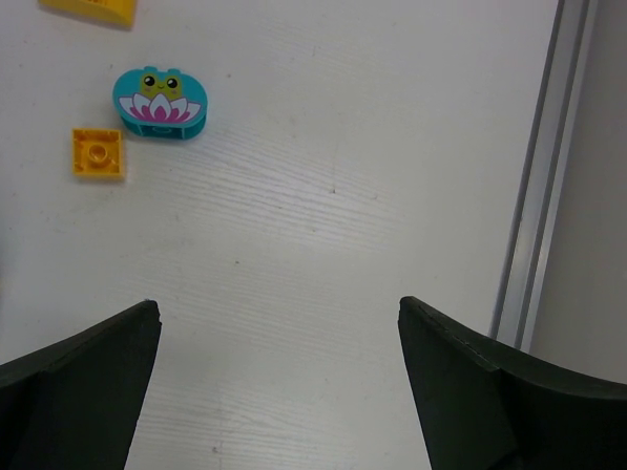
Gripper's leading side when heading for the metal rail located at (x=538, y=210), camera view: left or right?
Right
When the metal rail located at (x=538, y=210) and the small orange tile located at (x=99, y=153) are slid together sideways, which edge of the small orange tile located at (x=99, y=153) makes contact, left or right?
Right
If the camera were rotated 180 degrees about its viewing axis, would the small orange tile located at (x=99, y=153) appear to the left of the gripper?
No
